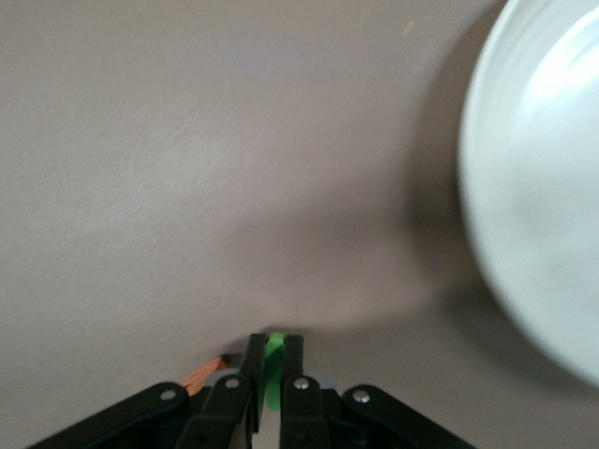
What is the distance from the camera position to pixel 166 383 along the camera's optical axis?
0.116m

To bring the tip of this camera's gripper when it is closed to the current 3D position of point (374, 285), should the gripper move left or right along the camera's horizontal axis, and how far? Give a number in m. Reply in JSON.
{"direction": "right", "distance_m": 0.044}

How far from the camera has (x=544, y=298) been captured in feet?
0.513

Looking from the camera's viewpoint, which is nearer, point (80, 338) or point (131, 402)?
point (131, 402)

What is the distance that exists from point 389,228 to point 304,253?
40 millimetres

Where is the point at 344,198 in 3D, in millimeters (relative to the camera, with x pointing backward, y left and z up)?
(-164, -19, 12)

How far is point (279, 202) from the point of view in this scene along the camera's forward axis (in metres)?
0.166

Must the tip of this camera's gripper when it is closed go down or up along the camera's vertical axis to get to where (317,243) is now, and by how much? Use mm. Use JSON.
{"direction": "up", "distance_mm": 52}

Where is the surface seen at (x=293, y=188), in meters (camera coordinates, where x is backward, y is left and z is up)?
(-0.165, 0.004, 0.017)

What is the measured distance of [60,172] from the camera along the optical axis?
167 mm

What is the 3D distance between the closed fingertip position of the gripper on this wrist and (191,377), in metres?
0.042

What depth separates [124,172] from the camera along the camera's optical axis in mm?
166

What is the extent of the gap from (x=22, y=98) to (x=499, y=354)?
25.0 cm

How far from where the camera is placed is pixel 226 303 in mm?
169

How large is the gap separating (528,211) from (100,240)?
0.194 m

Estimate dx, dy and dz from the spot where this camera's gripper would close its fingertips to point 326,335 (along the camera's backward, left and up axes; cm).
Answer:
(-0.5, -2.2, 0.9)

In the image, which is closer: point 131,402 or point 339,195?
point 131,402

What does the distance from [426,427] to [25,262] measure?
7.25 inches

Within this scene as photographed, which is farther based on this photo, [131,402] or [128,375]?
[128,375]

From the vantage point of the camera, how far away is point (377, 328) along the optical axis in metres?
0.168

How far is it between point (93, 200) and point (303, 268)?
0.103m

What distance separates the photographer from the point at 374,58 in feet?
0.524

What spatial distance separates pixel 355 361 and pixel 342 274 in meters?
0.042

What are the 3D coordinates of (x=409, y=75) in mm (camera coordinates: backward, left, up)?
(-159, -48, 67)

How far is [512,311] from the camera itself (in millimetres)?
149
